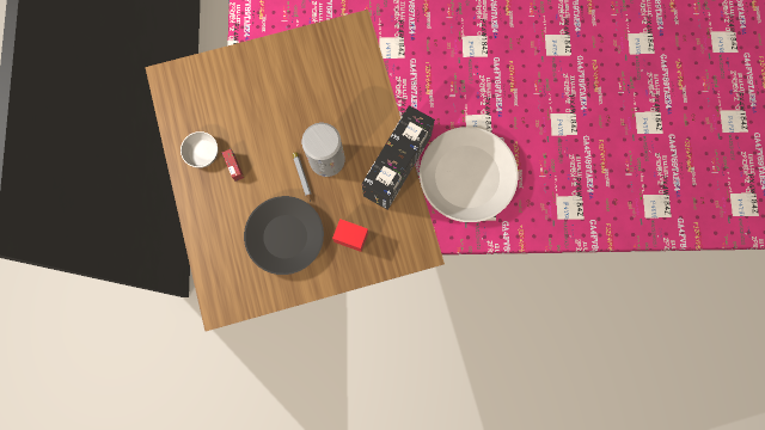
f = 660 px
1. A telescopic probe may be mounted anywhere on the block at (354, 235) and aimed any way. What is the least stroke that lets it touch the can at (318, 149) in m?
0.090
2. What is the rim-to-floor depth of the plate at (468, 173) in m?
0.019
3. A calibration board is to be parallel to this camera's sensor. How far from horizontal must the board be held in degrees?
11
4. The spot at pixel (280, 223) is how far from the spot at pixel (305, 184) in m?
0.085
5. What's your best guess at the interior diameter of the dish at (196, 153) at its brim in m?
0.065
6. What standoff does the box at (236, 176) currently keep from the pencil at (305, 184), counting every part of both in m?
0.098
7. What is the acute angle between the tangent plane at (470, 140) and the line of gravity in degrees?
60
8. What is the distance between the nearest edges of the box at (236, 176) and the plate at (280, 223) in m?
0.065
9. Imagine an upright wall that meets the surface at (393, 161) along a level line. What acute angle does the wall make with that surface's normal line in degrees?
0
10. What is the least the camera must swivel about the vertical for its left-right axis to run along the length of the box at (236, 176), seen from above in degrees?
67
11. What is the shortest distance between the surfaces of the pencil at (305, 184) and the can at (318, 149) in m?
0.015
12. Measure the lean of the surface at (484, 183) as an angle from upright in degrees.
90
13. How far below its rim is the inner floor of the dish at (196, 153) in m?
0.023
